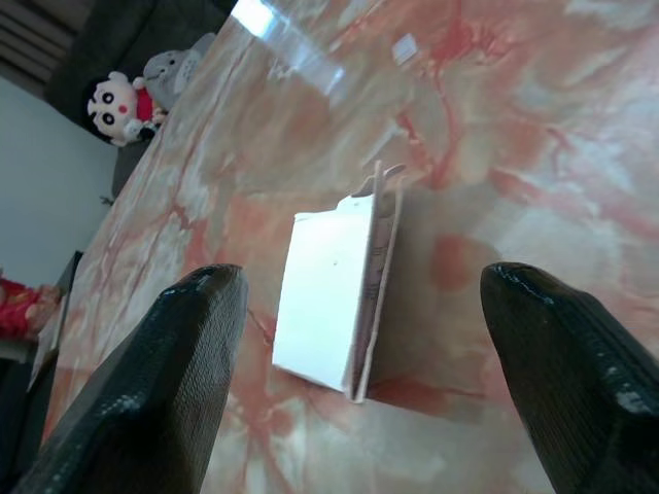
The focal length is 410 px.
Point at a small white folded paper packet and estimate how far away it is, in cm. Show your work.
Pixel: (335, 298)
Endpoints: (315, 383), (351, 194)
Apparent span = √((351 - 315)² + (383 - 194)²) = 192 px
Physical span ≈ 9.4 cm
Depth = focal length × physical span / apparent span = 410 × 9.4 / 192 = 20.1 cm
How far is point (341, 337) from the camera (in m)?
0.18
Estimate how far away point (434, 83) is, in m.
0.22
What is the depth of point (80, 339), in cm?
54.4
